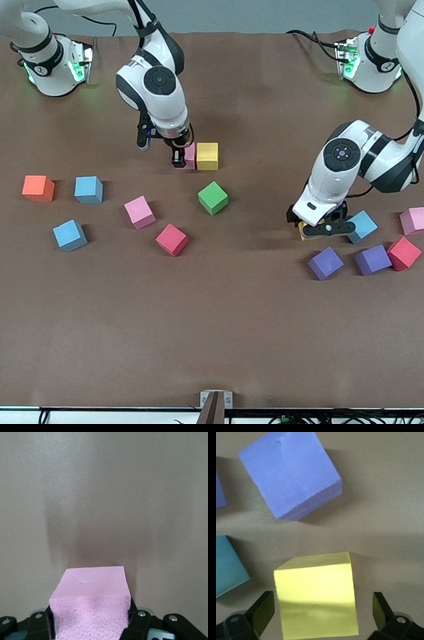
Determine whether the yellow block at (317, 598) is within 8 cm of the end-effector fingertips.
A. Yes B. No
A
